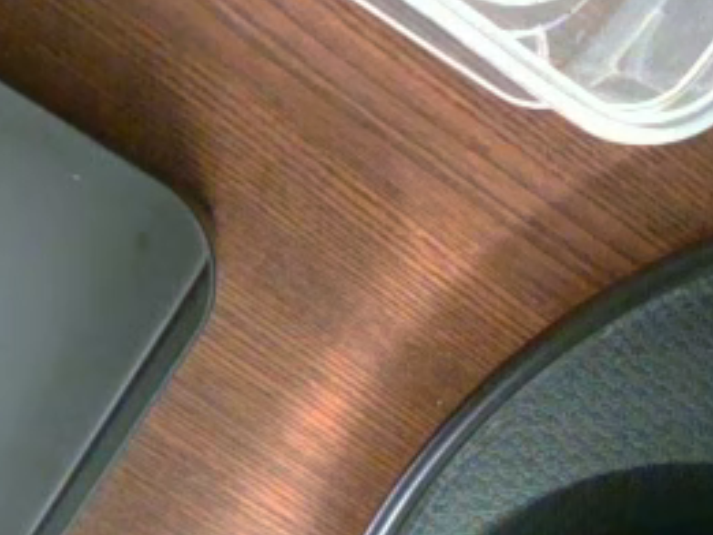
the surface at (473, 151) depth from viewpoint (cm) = 24.8
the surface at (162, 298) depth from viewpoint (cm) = 25.8
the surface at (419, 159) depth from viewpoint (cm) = 24.9
